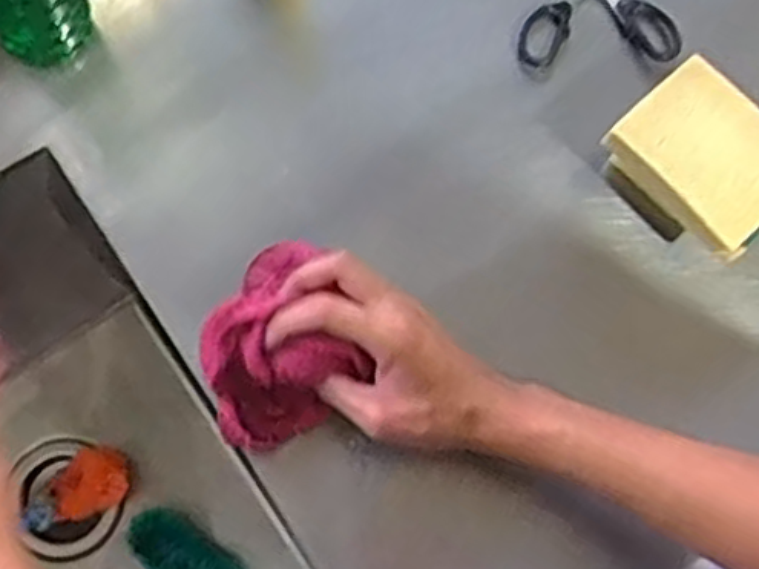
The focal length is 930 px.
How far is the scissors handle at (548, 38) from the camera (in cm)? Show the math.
Edge pixels: (566, 0), (523, 72)
Physical span ≈ 5.6 cm
Span in the image = sqrt((566 - 523)^2 + (72 - 0)^2) = 84 px
Distance from the camera = focal length * physical span / span in the image = 930 * 5.6 / 84 = 62.0 cm
